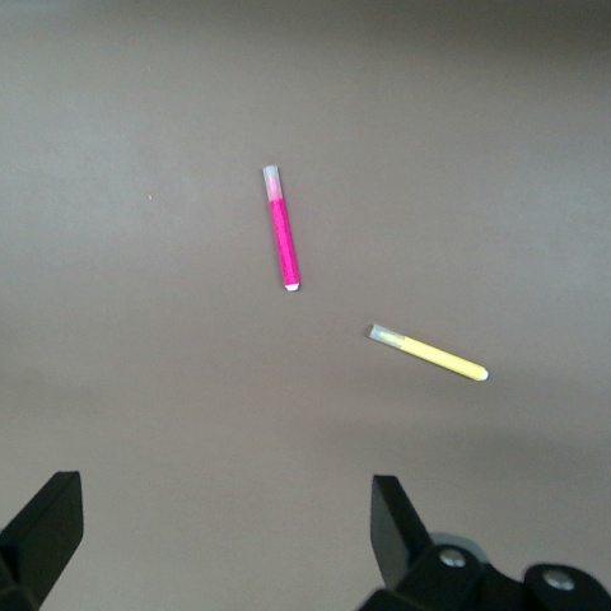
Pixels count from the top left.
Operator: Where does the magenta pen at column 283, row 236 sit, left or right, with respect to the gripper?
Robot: I'd say right.
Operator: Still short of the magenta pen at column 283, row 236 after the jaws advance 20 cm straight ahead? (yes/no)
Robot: yes
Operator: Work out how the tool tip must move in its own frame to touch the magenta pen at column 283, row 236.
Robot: Move the gripper 1.3 in right, 3.7 in up and 14.8 in forward.
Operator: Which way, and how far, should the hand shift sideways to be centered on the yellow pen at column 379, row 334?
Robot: 5.4 in right, approximately.
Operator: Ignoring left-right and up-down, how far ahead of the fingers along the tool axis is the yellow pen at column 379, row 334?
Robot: Looks like 14.5 in.
